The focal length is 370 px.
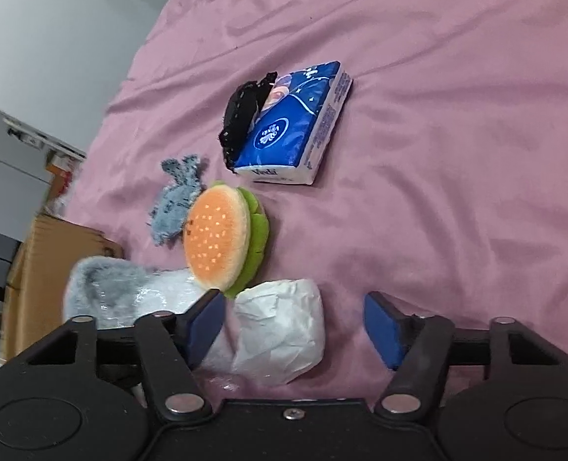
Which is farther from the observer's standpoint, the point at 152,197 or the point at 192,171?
the point at 152,197

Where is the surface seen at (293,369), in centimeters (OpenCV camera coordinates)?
(0.4, 5.6, 14.1)

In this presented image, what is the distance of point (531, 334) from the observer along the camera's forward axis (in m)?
0.075

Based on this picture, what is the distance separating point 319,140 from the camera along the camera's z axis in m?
0.184

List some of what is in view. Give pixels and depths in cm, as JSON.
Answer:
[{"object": "white crumpled wad", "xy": [281, 337], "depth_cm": 13.5}]

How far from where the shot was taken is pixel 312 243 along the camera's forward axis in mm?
179

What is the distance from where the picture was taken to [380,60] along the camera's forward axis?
0.188 meters

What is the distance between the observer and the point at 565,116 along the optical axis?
116 mm

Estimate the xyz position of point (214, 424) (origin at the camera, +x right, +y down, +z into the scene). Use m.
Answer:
(-0.012, 0.032, 0.054)

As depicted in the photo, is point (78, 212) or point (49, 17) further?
point (49, 17)

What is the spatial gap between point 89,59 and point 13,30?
36.5 centimetres

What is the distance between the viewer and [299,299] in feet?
0.448

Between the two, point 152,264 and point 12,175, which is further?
point 12,175

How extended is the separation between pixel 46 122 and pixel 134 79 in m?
0.996

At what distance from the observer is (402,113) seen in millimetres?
167

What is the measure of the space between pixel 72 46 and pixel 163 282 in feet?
4.660

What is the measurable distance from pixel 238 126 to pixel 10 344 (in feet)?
1.159

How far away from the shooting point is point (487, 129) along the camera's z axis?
13.8 centimetres
